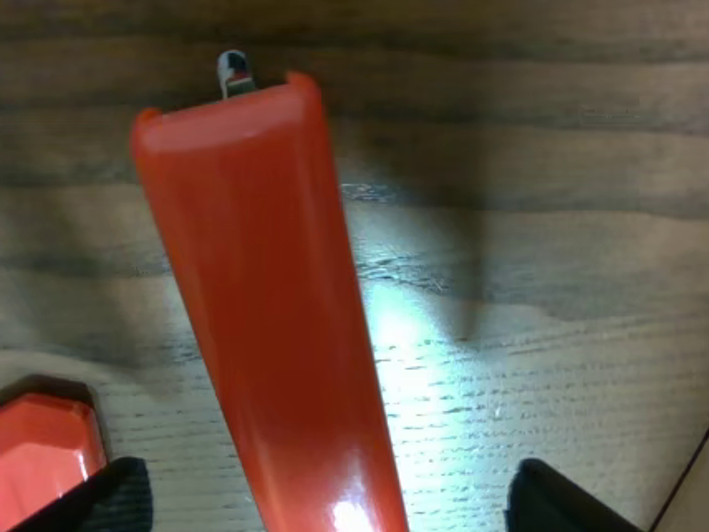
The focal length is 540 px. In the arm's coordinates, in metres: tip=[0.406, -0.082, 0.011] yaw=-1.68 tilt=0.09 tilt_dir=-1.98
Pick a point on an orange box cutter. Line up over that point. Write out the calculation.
Orange box cutter: pixel (234, 154)
Where the gripper would land: (318, 488)
Offset right in the image ≈ -0.011 m
Offset up in the image ≈ 0.060 m
Image right, in the arm's axes = (cos(yaw), sin(yaw)) = (cos(-1.68), sin(-1.68)) = (-0.109, -0.994)
Image up, in the arm's axes = (-sin(yaw), cos(yaw)) = (0.994, -0.109)
Move = offset right * image right + offset up * image up = -0.011 * (-0.109, -0.994) + 0.060 * (0.994, -0.109) = (0.061, 0.004) m
Target = tip + move = (0.406, -0.082) + (0.061, 0.004) = (0.467, -0.078) m
Distance to move = sqrt(0.061^2 + 0.004^2) = 0.061 m
Already lined up (within 0.02 m)? 0.061 >= 0.02, so no
